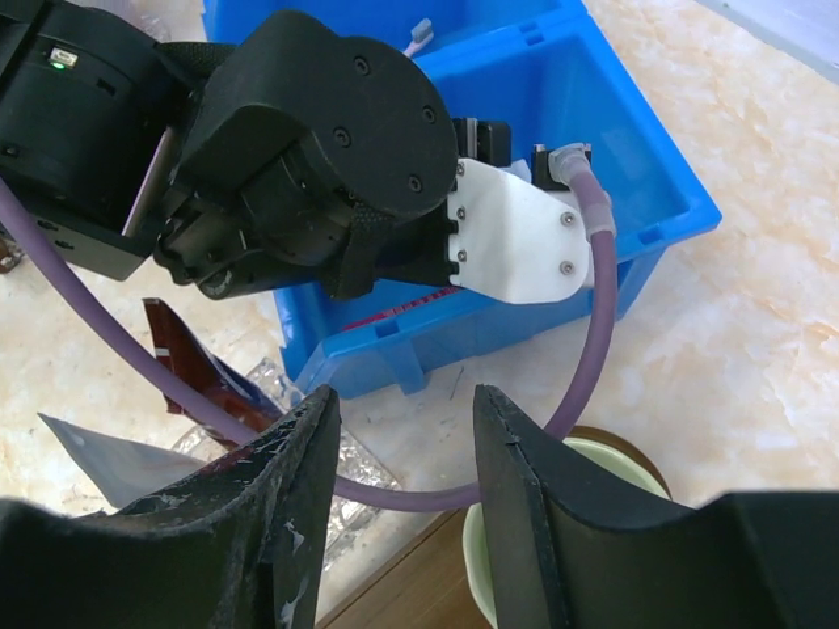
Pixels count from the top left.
How should I move, left or right, to get my gripper in line with the blue bin seen at <532, 75>?
Answer:
right
How much farther forward along the approach axis is the blue bin seen at <532, 75> than the fingertips? In millimetres, please.
Answer:
259mm
